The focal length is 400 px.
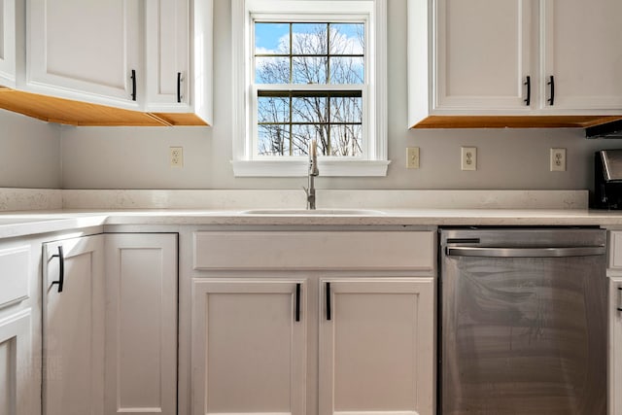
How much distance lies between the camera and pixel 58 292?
1242mm

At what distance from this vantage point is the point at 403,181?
6.95 feet

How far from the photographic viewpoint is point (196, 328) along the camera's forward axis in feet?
4.76

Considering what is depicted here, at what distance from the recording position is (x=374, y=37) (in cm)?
210

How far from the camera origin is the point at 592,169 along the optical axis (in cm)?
210

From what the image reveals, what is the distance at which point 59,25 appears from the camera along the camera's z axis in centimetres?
150

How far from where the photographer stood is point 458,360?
1438 mm

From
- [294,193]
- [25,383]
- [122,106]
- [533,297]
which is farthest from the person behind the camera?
[294,193]

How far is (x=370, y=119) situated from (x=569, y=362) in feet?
4.68

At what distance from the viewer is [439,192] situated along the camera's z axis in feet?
6.84

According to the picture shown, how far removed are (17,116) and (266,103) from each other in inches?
46.4

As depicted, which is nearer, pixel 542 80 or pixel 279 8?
pixel 542 80

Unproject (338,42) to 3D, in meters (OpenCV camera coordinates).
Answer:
(0.16, -0.93, 2.23)

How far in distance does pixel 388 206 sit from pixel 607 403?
1.19 meters

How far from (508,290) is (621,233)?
0.47m

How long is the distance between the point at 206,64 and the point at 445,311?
1572mm

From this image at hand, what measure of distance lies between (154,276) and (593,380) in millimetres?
1655

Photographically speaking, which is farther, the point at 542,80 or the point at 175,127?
the point at 175,127

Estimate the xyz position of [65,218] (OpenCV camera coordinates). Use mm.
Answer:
(-789, 34, 1271)

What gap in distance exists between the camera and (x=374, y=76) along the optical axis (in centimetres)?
211

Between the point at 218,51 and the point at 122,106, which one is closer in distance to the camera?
the point at 122,106

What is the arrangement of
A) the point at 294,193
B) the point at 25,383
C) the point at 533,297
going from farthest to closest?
the point at 294,193 → the point at 533,297 → the point at 25,383

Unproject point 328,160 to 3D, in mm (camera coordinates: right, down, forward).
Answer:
(90, -247, 2094)
